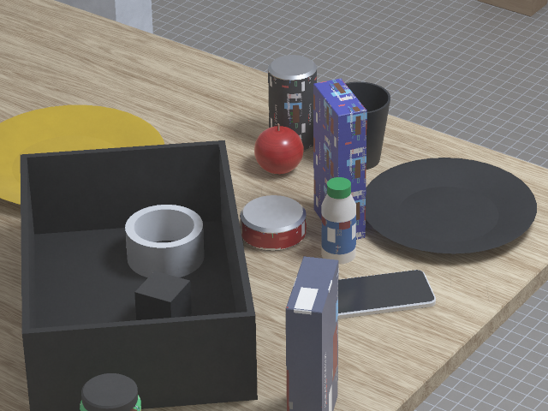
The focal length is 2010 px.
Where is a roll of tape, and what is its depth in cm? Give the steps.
Location: (164, 229)
Opposite edges: (125, 242), (203, 239)
Apparent size = √((203 - 125)² + (242 - 239)²) = 78 px
True size ≈ 9.7 cm
Depth = focal length · true size / apparent size = 2010 · 9.7 / 78 = 250.0 cm
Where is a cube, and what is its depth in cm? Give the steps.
Location: (163, 297)
Opposite edges: (135, 296), (190, 292)
Apparent size = √((190 - 135)² + (296 - 292)²) = 55 px
True size ≈ 6.7 cm
Depth = focal length · true size / apparent size = 2010 · 6.7 / 55 = 244.9 cm
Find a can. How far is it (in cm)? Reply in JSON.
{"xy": [273, 223], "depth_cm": 255.5}
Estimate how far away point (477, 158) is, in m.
2.743
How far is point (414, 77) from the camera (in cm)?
434.5
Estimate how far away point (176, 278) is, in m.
2.426
